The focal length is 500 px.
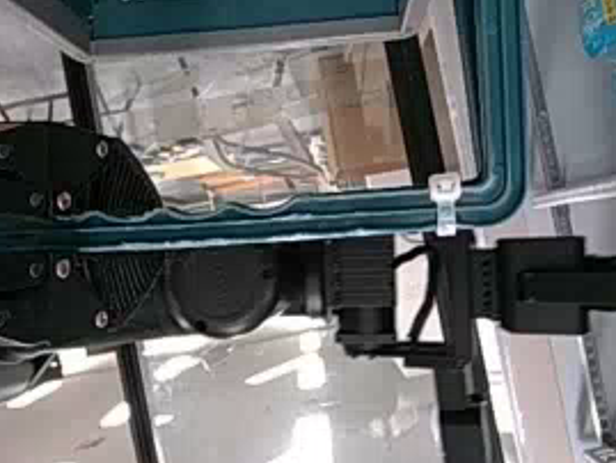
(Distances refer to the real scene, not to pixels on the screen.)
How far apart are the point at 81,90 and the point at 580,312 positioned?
81.5 centimetres

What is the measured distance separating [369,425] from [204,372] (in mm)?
261

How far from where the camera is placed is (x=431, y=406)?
71.0 centimetres

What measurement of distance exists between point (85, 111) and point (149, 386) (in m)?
0.460

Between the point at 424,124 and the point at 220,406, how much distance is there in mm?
508

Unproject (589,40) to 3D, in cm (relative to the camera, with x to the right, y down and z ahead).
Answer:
(25.9, -17.6, 44.7)

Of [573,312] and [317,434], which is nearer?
[573,312]

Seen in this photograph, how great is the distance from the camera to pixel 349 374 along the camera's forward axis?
734 millimetres

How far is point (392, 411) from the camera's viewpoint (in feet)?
2.361

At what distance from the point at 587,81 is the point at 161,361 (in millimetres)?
700

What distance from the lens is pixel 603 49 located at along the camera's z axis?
433 millimetres

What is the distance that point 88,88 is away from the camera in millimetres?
826

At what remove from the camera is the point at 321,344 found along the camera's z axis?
0.747 m

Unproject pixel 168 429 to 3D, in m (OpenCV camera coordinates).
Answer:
(-0.213, 0.304, 0.759)

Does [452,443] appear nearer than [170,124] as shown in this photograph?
Yes

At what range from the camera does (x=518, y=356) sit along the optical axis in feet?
1.871

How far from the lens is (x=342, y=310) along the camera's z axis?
0.335 metres

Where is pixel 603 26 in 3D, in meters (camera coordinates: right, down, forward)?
(0.262, -0.182, 0.431)

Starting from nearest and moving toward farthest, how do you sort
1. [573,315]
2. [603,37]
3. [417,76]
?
[573,315] → [603,37] → [417,76]

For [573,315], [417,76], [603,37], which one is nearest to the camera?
[573,315]

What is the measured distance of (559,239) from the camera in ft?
0.877

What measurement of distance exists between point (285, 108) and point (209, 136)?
134mm

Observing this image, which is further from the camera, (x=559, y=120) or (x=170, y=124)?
(x=170, y=124)
